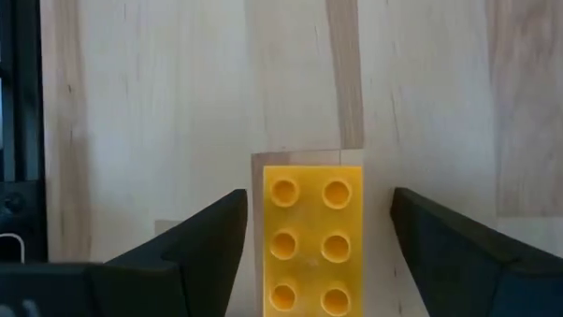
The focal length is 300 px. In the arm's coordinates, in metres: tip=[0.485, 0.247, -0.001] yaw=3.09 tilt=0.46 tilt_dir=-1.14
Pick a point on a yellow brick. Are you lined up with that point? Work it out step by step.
Yellow brick: pixel (313, 240)
Spot straight below the gripper: (323, 202)
Offset right in the image ≈ 0.001 m
Offset up in the image ≈ -0.007 m
Image right, in the arm's axes = (cos(yaw), sin(yaw)) = (cos(3.09), sin(3.09)) = (-0.999, 0.052)
Image up, in the arm's axes = (-sin(yaw), cos(yaw)) = (-0.052, -0.999)
Move = offset right * image right + offset up * image up = 0.001 * (-0.999, 0.052) + (-0.007) * (-0.052, -0.999) = (-0.001, 0.007) m
Goal = tip + move = (0.485, 0.247) + (-0.001, 0.007) = (0.484, 0.254) m
Distance to move = sqrt((-0.001)^2 + 0.007^2) = 0.007 m
Lined up (within 0.02 m)? 0.007 < 0.02, so yes
